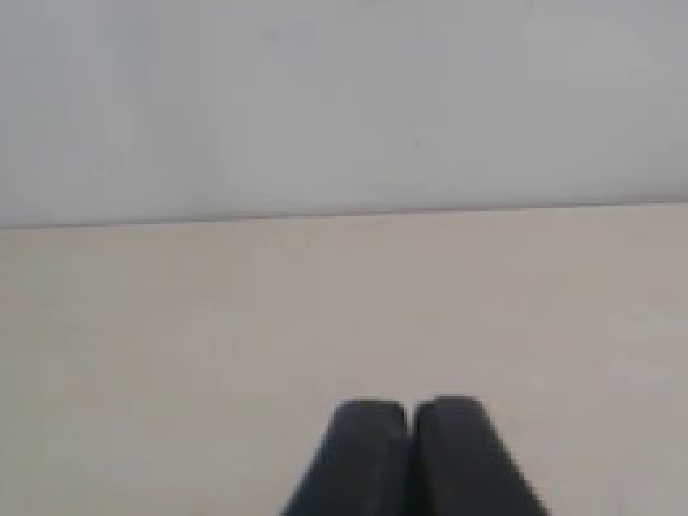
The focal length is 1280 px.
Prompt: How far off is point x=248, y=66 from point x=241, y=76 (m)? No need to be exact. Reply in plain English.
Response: The Euclidean distance from point x=241, y=76 to point x=248, y=66 measures 0.01 m.

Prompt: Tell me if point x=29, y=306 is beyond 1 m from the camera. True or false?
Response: false

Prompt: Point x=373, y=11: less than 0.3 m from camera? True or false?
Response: false

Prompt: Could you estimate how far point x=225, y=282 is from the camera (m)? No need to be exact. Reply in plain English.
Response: The depth of point x=225, y=282 is 0.74 m.

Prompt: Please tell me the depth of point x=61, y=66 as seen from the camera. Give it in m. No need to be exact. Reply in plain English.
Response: Seen from the camera, point x=61, y=66 lies at a depth of 0.78 m.

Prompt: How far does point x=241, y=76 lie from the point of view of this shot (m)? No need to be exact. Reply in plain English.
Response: Measured from the camera, point x=241, y=76 is 0.75 m away.

